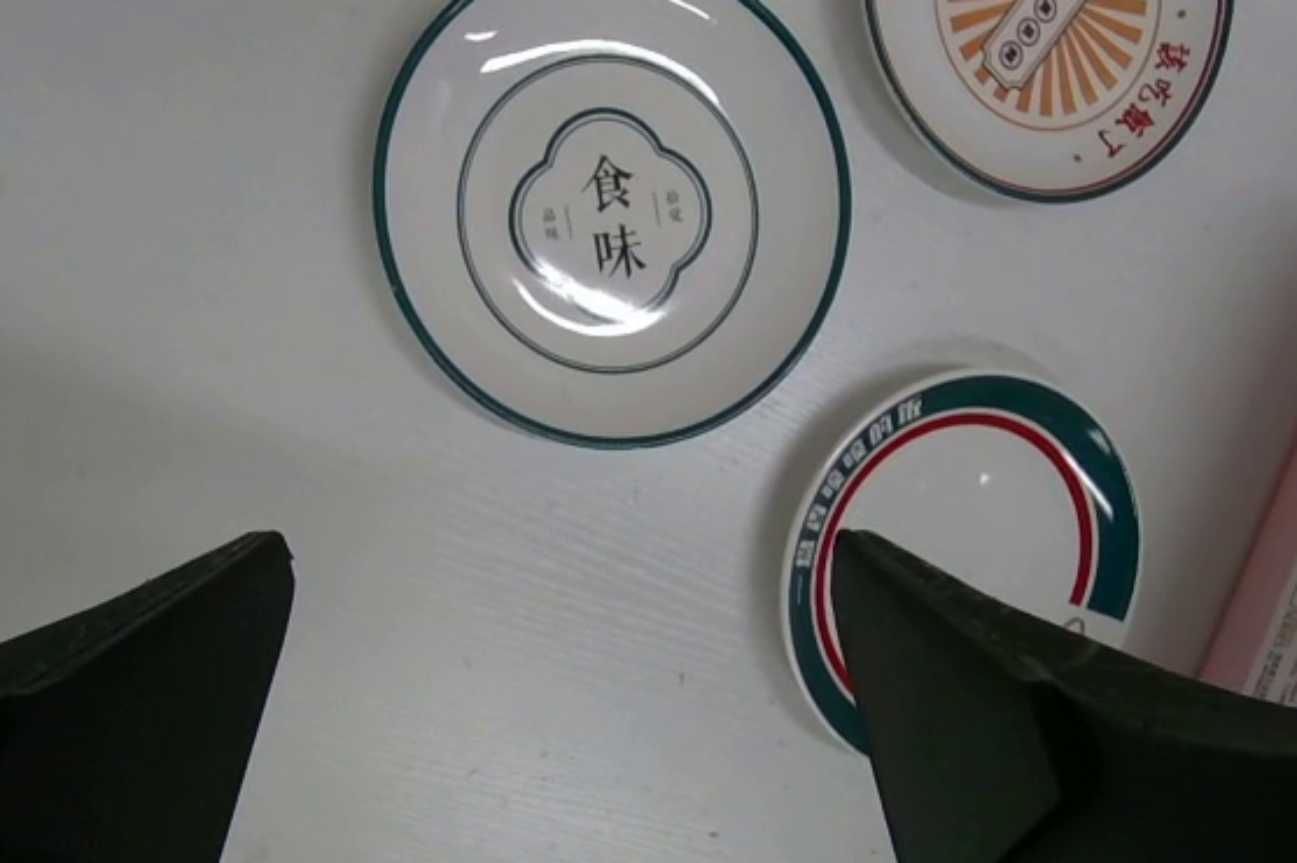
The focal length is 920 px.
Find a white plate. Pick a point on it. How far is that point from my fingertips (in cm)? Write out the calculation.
Where the fingertips would meet: at (553, 551), depth ≈ 14.9 cm
White plate: at (612, 164), depth ≈ 34.1 cm
Forward = object depth − fingertip depth = 34.1 − 14.9 = 19.2 cm
Right of the fingertips ≈ 1.4 cm
Down from the fingertips ≈ -12.4 cm
Total distance = √(forward² + right² + down²) = √(19.2² + 1.4² + (-12.4)²) = 22.9 cm
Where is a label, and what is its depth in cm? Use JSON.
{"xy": [1291, 672], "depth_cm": 39.6}
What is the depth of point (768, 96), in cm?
35.3
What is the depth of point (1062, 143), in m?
0.386
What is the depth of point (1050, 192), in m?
0.376
